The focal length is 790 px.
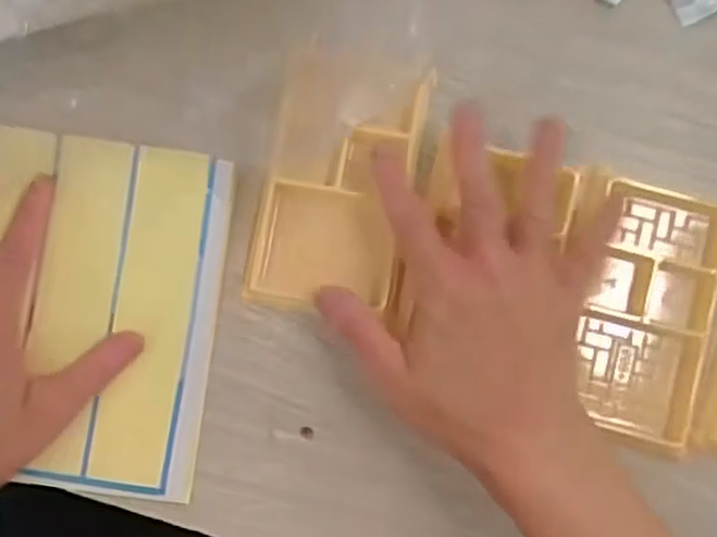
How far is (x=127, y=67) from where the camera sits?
358mm

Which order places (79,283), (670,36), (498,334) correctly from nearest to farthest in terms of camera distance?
(498,334)
(79,283)
(670,36)

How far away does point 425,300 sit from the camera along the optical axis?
362mm

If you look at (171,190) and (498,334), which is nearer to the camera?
(498,334)

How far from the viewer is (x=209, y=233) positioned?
399mm

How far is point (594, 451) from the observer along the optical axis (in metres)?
0.337

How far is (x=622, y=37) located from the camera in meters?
0.430

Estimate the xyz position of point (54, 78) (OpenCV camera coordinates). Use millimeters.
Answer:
(-135, -84, 345)

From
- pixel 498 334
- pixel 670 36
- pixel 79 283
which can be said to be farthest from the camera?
pixel 670 36

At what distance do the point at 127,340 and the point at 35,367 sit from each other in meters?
0.049

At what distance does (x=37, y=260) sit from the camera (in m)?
0.394

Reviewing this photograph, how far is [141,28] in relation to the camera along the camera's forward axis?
1.158 ft

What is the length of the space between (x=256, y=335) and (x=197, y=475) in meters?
0.075

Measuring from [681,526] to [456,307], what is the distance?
173 mm

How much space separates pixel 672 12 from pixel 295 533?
0.340 m

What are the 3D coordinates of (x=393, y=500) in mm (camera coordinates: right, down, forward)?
(18, 118, 399)

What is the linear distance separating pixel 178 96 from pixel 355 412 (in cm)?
18.0

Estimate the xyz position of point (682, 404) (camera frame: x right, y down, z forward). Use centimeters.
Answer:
(16.5, 7.0, 40.6)

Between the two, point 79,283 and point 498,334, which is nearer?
point 498,334

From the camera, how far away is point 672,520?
0.404m

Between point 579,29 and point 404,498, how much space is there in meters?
0.265

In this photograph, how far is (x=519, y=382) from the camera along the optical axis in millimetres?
337
